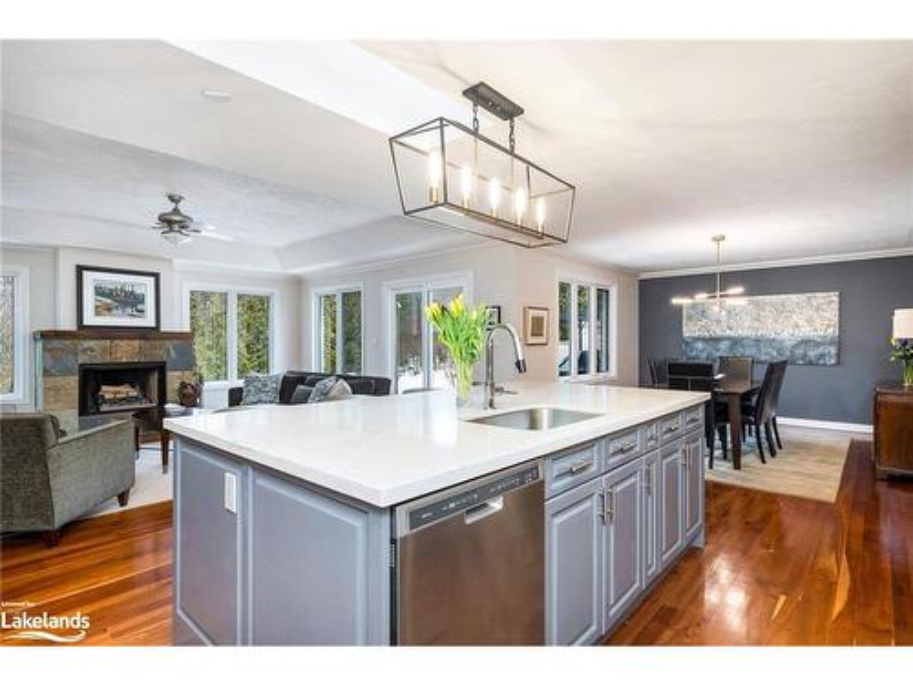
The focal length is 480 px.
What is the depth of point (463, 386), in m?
2.477
